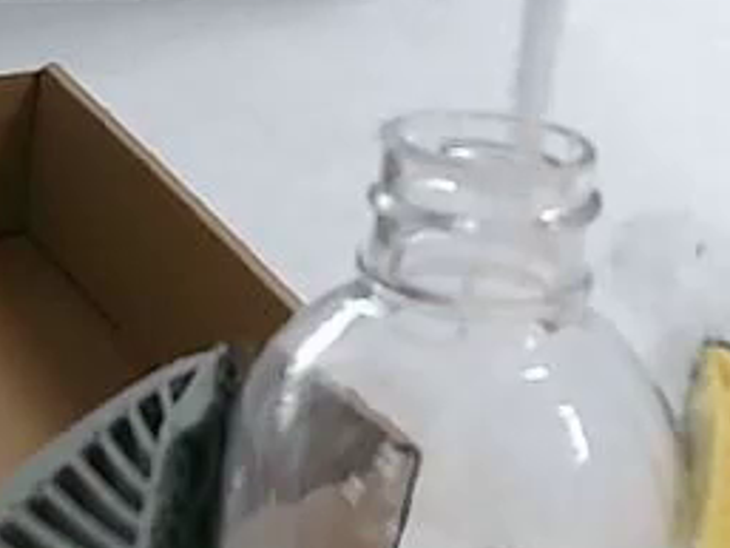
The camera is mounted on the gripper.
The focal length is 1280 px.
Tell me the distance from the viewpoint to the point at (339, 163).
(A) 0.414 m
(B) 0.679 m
A
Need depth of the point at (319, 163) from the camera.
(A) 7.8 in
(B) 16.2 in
B
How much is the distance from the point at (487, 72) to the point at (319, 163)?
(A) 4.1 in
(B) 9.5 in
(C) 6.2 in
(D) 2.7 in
A
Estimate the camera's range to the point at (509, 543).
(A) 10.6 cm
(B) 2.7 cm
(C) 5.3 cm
A
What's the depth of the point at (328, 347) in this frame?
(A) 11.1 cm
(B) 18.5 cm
A
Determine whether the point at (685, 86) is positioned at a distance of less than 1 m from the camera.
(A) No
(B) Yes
B
